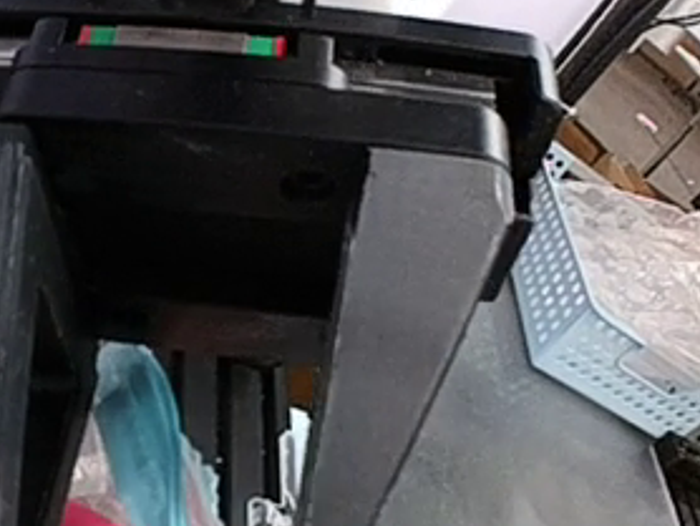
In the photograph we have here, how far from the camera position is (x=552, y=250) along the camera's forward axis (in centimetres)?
75.4

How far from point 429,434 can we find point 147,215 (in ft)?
1.49

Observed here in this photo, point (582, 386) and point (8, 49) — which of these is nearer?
point (8, 49)

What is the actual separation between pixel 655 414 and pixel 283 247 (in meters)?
0.68

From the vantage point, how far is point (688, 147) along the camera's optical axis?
14.689 ft

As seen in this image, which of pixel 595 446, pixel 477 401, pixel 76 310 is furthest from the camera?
pixel 595 446

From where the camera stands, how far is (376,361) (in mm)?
105

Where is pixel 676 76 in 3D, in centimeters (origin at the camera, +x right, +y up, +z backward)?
(184.5, 103.1, -455.9)

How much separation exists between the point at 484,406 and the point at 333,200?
1.728 feet

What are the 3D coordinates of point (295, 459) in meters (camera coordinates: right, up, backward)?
(-0.028, -0.107, -0.465)

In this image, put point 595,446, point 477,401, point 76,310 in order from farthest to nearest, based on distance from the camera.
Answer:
point 595,446 > point 477,401 > point 76,310

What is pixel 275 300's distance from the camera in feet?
0.48

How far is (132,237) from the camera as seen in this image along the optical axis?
138 millimetres

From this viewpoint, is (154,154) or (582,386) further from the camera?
(582,386)

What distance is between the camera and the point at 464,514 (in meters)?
0.53

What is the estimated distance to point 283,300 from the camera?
14.5 centimetres

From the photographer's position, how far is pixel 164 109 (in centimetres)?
11.0

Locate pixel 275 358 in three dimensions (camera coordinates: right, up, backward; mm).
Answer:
(-13, -17, -156)

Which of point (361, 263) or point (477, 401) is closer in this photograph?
point (361, 263)

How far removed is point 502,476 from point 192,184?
50.6 cm

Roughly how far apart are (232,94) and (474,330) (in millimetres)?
599

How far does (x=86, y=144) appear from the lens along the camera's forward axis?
0.11 m

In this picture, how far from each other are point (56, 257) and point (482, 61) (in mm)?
69
